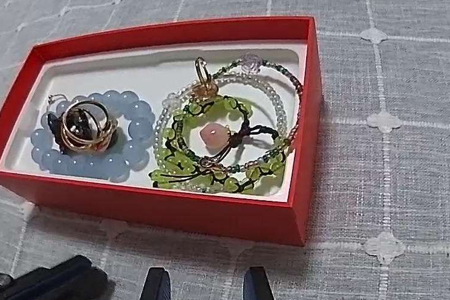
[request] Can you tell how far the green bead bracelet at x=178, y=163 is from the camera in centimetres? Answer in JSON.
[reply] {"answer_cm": 16.7}
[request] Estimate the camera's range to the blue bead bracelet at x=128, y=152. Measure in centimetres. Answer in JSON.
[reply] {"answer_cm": 17.8}
